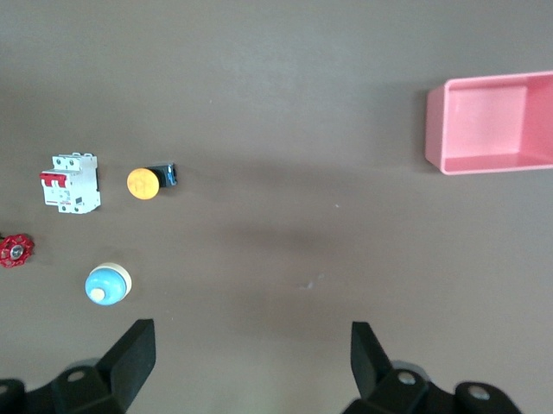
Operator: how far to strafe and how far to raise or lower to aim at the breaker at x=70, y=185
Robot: 25.3 centimetres left and 5.9 centimetres up, then it's aligned.
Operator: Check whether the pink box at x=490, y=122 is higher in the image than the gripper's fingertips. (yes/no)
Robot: Yes.
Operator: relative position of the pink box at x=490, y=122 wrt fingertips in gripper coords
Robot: 30.0 centimetres right, 14.2 centimetres up and 30.0 centimetres forward, relative to the hand.
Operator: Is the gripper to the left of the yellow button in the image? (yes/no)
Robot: No.
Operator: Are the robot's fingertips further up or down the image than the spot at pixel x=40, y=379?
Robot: The robot's fingertips are further up in the image.
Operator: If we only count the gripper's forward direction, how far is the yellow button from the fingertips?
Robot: 25.4 centimetres.
